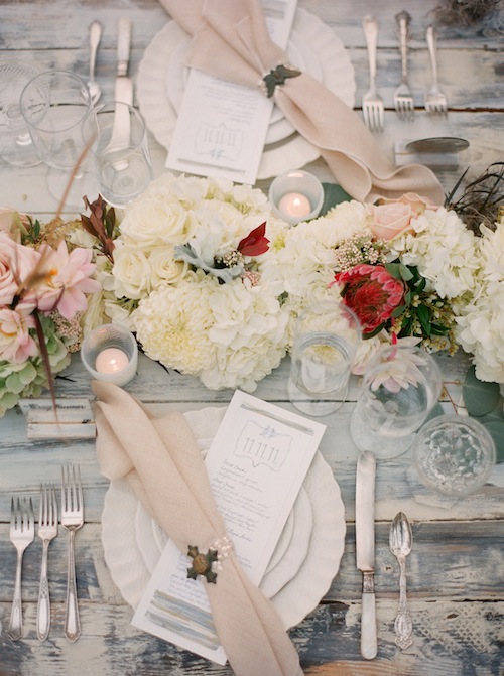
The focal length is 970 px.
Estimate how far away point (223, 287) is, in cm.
104.8
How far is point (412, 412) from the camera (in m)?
1.094
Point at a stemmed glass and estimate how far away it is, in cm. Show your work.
Position in the image: (60, 132)
Edges: (48, 71), (75, 207)
Size in the image = √((75 - 48)² + (207 - 71)²) = 139 px
Actual size ≈ 17.3 cm
Depth = focal length × actual size / size in the image = 970 × 17.3 / 139 = 120.7 cm
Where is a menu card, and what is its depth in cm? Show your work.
Position in the image: (247, 510)
Edges: (170, 641), (287, 411)
Size in the image = √((287 - 170)² + (641 - 411)²) = 258 px
Actual size ≈ 28.8 cm
Depth = focal length × actual size / size in the image = 970 × 28.8 / 258 = 108.3 cm
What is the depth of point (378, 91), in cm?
128.7
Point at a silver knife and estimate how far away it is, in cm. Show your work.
Position in the image: (365, 549)
Edges: (365, 450), (369, 658)
Size in the image = √((369 - 365)² + (658 - 450)²) = 208 px
Actual size ≈ 23.1 cm
Depth = focal length × actual size / size in the image = 970 × 23.1 / 208 = 107.7 cm
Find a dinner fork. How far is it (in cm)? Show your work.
Position in the image: (72, 526)
Edges: (72, 465), (72, 641)
Size in the image = 641 - 465 = 176 px
Actual size ≈ 19.8 cm
Depth = focal length × actual size / size in the image = 970 × 19.8 / 176 = 109.1 cm
